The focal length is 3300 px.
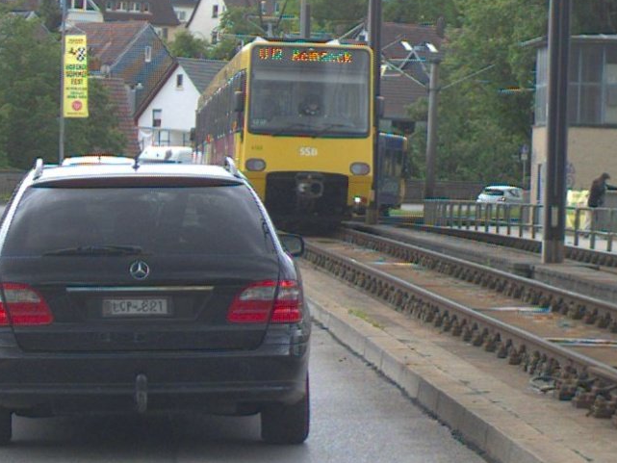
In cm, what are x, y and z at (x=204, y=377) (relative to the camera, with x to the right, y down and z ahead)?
(-49, 69, 1565)

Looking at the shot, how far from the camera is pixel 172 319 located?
15.8 m

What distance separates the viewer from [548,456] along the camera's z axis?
590 inches

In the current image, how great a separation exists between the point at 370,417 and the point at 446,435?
143cm

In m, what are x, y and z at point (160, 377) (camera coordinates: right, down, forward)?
(-0.71, 0.69, 15.70)

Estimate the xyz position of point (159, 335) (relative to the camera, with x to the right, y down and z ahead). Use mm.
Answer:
(-707, 489, 15650)

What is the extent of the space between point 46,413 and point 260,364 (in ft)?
3.76

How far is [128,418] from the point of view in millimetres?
15820

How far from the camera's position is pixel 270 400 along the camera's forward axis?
15.8m

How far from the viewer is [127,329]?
15657 millimetres

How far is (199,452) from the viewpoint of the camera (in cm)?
1670

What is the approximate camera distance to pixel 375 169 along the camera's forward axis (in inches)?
2456

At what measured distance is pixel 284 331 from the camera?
15.8 m

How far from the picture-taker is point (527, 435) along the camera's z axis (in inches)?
637
